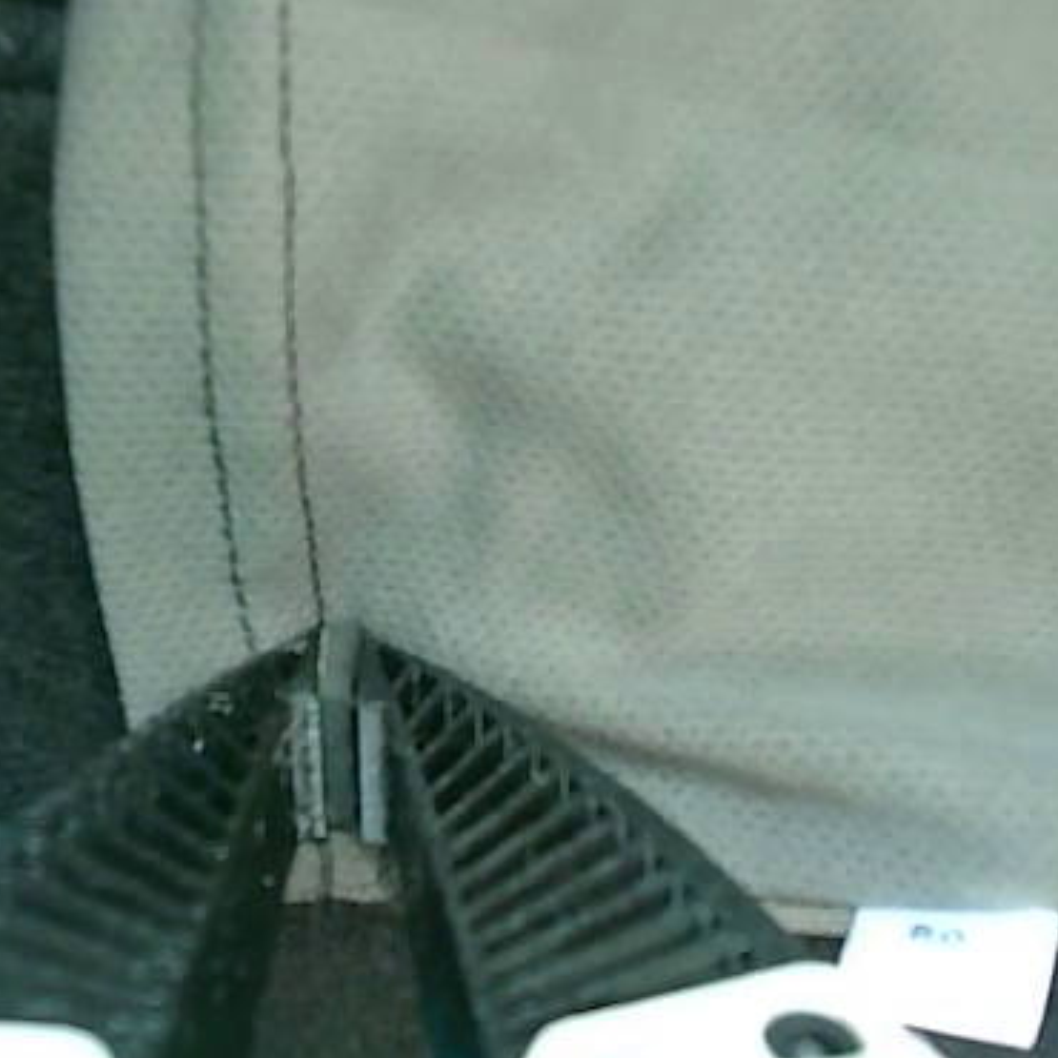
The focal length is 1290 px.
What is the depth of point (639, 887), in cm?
10.4
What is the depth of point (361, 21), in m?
0.137
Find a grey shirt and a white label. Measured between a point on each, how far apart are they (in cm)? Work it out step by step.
Grey shirt: at (767, 278), depth ≈ 14.3 cm
White label: at (945, 967), depth ≈ 15.4 cm
Difference in the image plane ≈ 8.4 cm
Depth difference = 15.4 - 14.3 = 1.1 cm
Total distance = √(difference in the image plane² + depth difference²) = √(8.4² + 1.1²) = 8.5 cm
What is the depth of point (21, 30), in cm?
13.2
